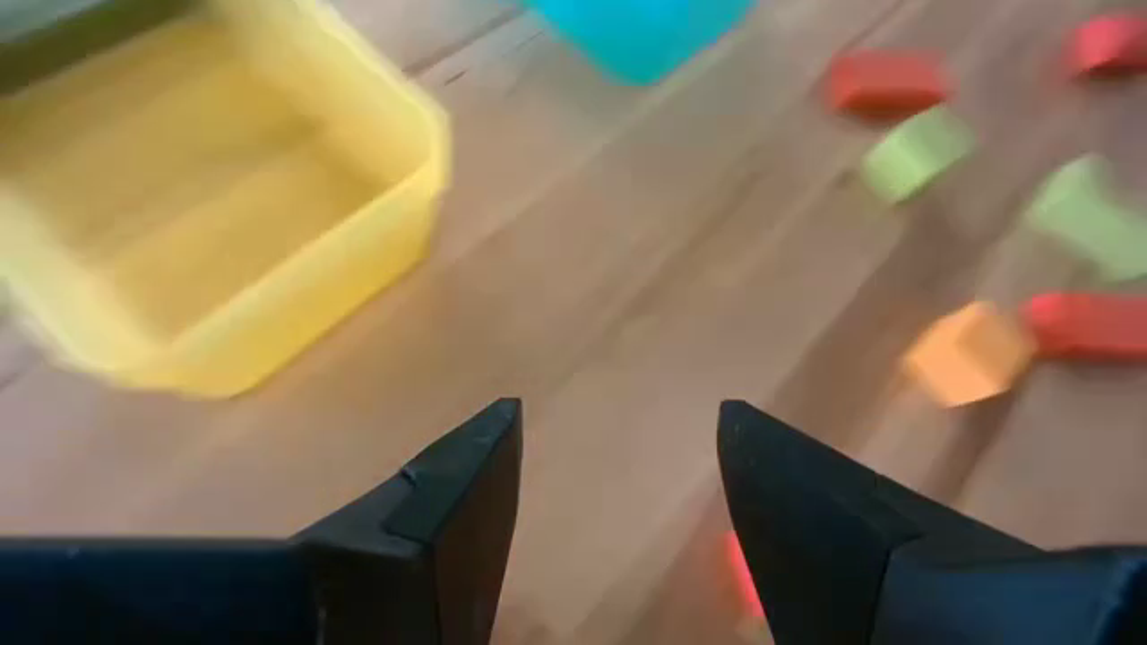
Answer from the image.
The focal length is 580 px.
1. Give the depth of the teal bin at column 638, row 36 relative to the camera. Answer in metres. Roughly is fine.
about 0.28 m
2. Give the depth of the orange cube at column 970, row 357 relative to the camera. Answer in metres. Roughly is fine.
about 0.24 m
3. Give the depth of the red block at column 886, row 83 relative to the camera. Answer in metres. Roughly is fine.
about 0.31 m
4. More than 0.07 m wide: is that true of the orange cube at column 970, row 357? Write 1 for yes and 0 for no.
0
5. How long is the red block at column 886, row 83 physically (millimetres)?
about 67 mm
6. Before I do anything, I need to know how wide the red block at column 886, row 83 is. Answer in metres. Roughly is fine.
about 0.03 m
